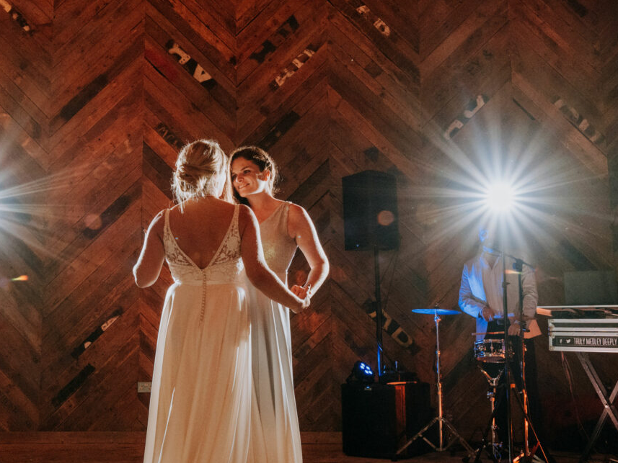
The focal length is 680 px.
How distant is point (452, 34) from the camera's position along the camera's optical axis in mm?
6799

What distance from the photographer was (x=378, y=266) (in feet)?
19.3

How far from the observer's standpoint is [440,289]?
646 cm

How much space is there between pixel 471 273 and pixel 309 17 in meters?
2.92

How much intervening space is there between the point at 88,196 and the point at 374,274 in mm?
2796

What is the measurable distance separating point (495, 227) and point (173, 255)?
4.47 m

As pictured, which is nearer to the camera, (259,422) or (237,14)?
(259,422)

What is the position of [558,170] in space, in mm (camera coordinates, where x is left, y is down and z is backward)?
(-2338, -575, -6687)

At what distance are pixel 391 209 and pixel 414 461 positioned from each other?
6.88 feet

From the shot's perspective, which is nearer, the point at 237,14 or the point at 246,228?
the point at 246,228

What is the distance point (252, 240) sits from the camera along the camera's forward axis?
276 cm

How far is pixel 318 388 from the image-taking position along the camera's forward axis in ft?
20.5

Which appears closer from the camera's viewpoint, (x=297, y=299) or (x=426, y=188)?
(x=297, y=299)

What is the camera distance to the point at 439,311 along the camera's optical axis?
523cm

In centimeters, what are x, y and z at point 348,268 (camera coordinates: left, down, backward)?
(-36, 35, -639)

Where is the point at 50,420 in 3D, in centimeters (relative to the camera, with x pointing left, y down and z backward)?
(237, 174, -606)

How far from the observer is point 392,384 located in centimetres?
547

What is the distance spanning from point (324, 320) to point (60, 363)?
2.47 meters

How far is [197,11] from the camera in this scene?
6.64 meters

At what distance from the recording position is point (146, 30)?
6593mm

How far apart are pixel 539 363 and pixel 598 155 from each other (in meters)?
2.04
